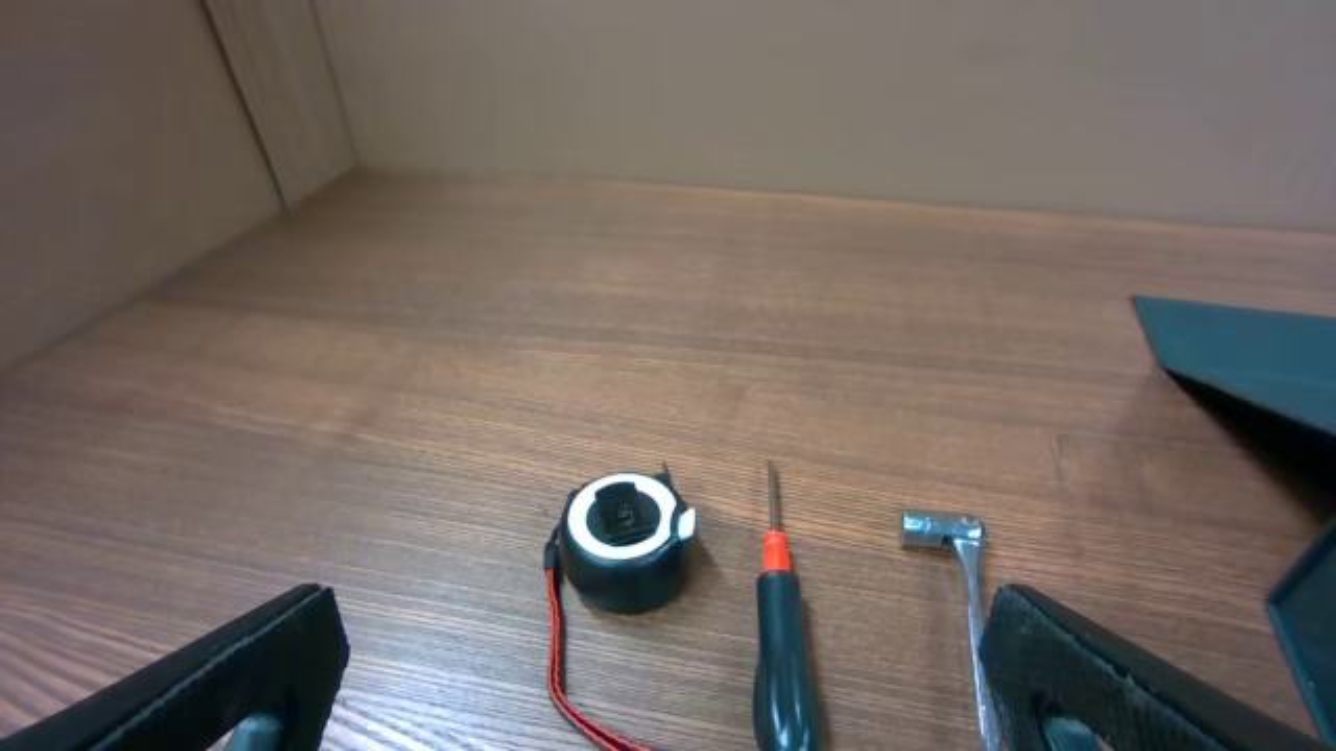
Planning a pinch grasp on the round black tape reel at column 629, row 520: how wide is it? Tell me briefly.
Close to 0.051 m.
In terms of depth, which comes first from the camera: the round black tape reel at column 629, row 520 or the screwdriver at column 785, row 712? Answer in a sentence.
That would be the screwdriver.
